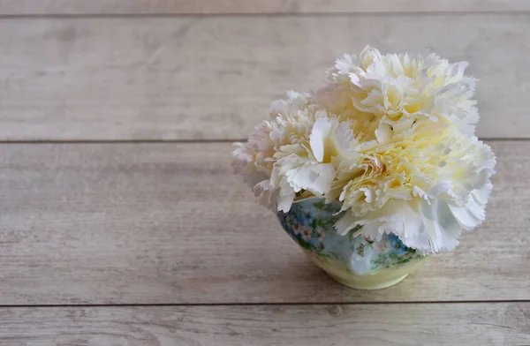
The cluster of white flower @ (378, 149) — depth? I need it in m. 0.43 meters
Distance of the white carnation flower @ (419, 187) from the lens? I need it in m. 0.43 meters
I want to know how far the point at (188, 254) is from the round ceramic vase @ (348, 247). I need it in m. 0.11 meters
